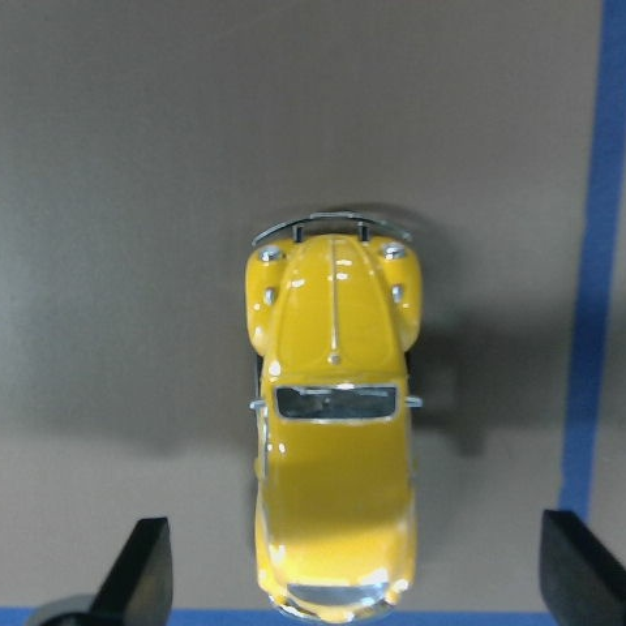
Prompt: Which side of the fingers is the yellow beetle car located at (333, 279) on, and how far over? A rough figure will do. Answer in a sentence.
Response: To line the gripper up with the yellow beetle car located at (333, 279), it needs to move 5 mm left.

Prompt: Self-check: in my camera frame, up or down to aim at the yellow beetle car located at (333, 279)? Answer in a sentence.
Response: In my own camera frame, to point at the yellow beetle car located at (333, 279) I have to go up.

